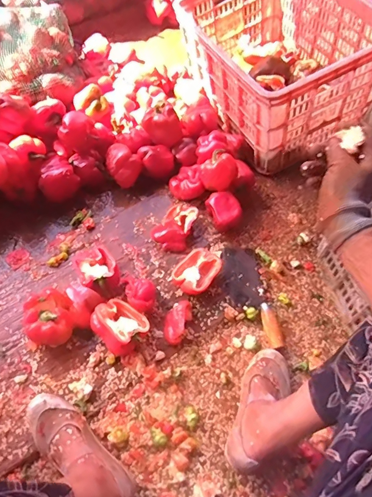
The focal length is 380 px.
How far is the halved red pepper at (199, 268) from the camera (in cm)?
87.7
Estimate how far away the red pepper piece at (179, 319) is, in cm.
81.2
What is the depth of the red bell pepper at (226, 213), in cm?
95.0
